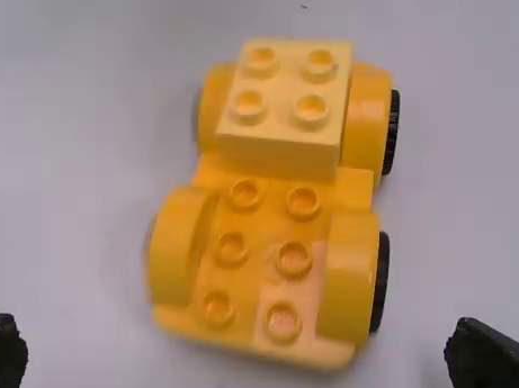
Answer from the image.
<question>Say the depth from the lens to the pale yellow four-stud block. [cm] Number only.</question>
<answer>12.1</answer>
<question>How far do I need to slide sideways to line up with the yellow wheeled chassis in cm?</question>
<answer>0.6 right</answer>
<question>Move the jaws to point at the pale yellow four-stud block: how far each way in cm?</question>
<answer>1.3 right; 4.2 up</answer>
